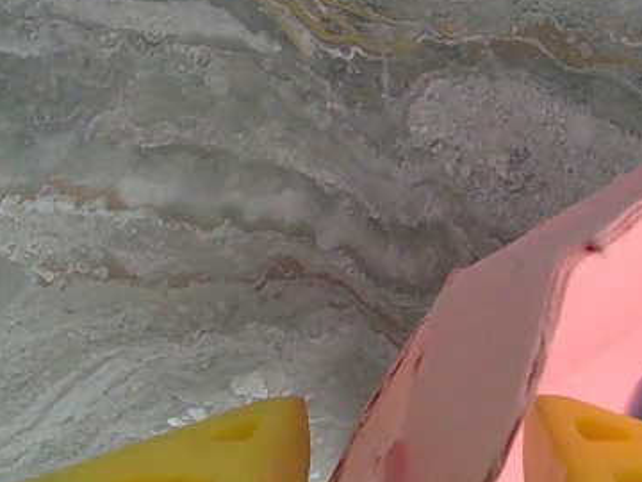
Which of the two, the point at [75, 8] or the point at [282, 427], is further from the camera? Reply in plain English. In this photo, of the point at [75, 8] and the point at [282, 427], the more distant one is the point at [75, 8].
Checking: how far is the point at [0, 218] from my camera right now? Reply in plain English. The photo places the point at [0, 218] at a depth of 19.1 cm.
Please determine whether the point at [603, 120] is closer to the camera than the point at [202, 329]. No
what depth is the point at [270, 154] at
Reply in plain English. The point at [270, 154] lies at roughly 20.7 cm from the camera.
Report the depth value at the point at [211, 172]. Reply in plain English. From the viewpoint of this photo, the point at [211, 172] is 20.3 cm away.
